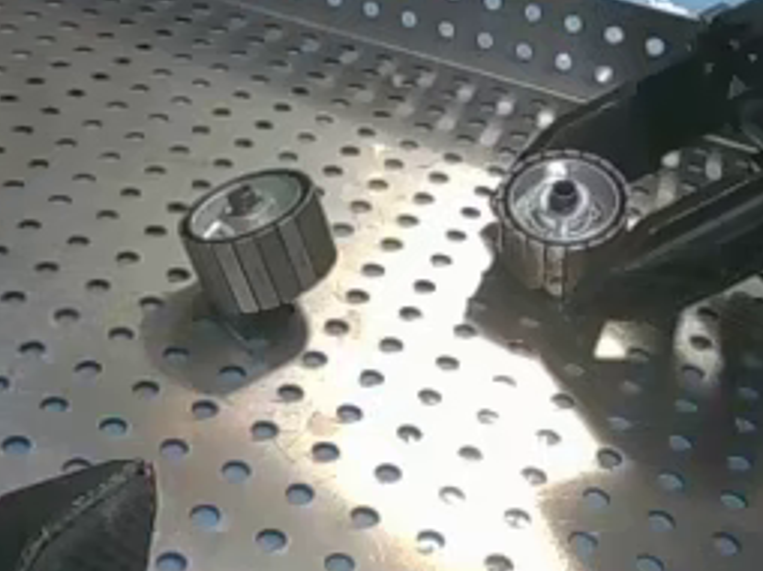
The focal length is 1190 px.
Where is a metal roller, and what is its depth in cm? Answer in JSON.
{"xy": [259, 250], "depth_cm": 27.6}
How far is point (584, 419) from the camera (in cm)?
28.2
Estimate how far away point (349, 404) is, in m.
0.275
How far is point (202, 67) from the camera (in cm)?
39.4
